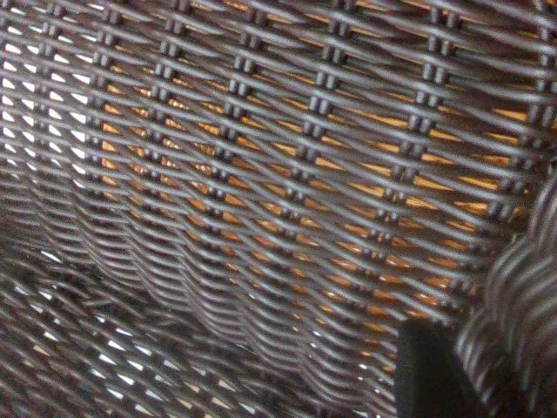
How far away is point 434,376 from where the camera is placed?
9.7cm

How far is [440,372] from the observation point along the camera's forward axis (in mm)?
98

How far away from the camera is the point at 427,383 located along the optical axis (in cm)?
9.5

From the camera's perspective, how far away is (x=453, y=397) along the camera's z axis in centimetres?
9.0
